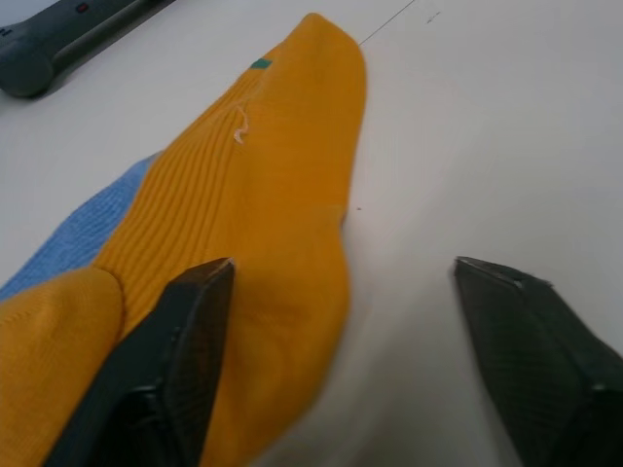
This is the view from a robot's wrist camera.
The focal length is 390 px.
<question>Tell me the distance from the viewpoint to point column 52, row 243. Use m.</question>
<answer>0.149</answer>
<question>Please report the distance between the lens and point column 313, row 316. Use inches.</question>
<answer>4.0</answer>
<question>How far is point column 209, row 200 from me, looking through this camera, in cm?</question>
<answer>13.0</answer>
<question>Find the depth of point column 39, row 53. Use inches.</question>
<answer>10.7</answer>
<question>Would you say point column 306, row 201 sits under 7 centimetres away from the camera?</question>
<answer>no</answer>
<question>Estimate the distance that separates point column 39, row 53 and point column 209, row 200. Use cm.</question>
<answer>24.3</answer>
